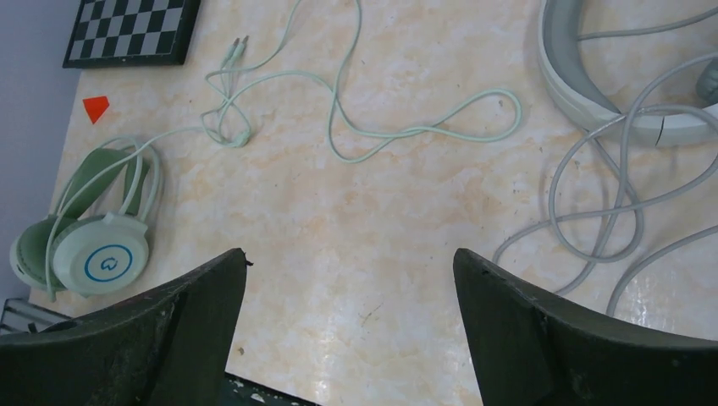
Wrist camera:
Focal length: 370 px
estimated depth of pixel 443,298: 32.5 cm
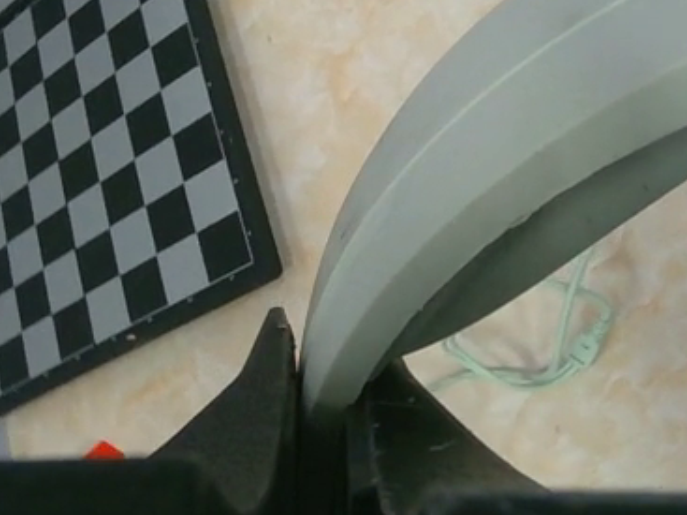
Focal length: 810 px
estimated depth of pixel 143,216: 54.0 cm
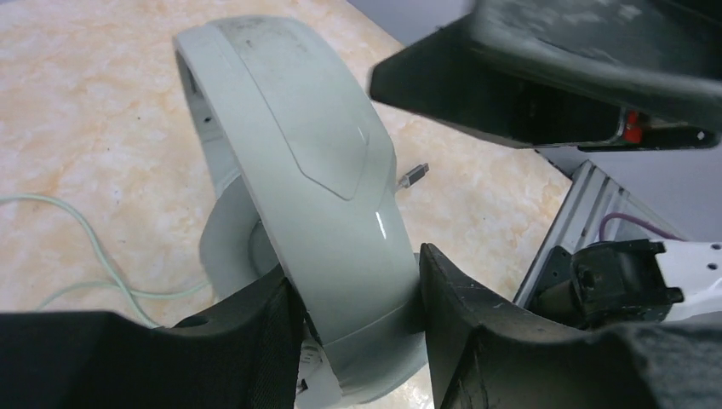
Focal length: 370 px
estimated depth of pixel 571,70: 7.6 cm
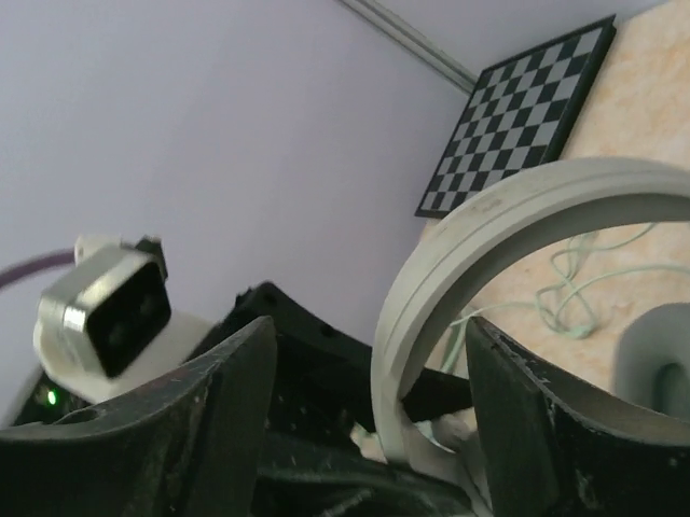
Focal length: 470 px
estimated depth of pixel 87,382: 19.5 cm
